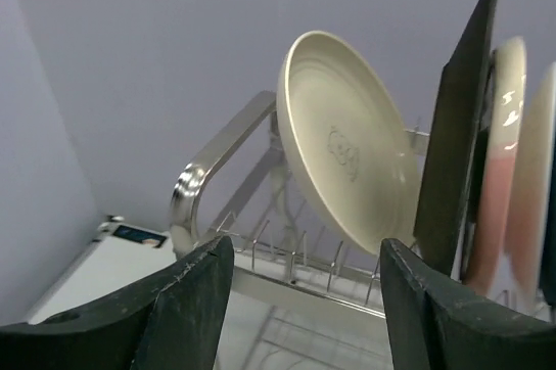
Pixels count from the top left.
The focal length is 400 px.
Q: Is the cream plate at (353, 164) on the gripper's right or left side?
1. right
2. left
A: 1
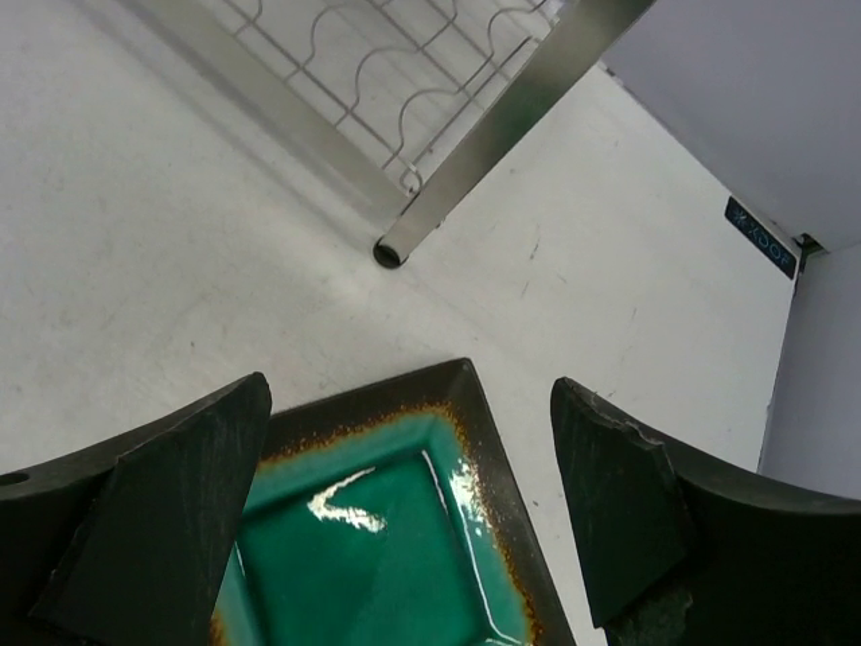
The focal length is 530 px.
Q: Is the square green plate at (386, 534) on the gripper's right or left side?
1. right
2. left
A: 2
